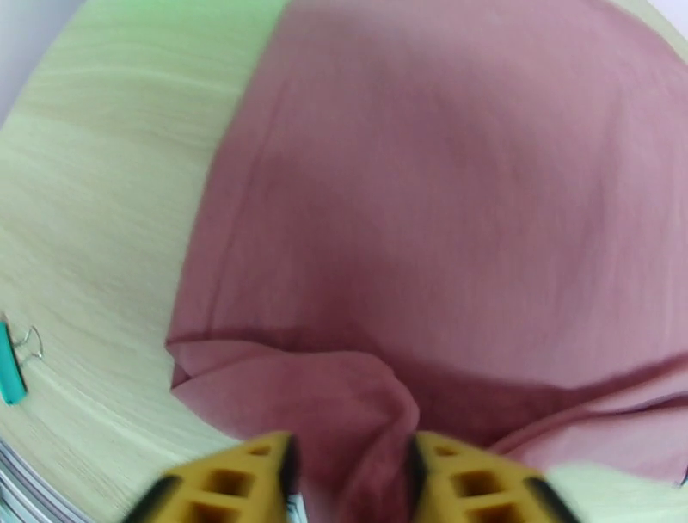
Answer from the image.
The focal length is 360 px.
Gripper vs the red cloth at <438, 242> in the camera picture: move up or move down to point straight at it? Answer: Up.
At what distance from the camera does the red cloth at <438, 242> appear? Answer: 15.8 centimetres.
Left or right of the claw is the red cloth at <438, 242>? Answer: Right.
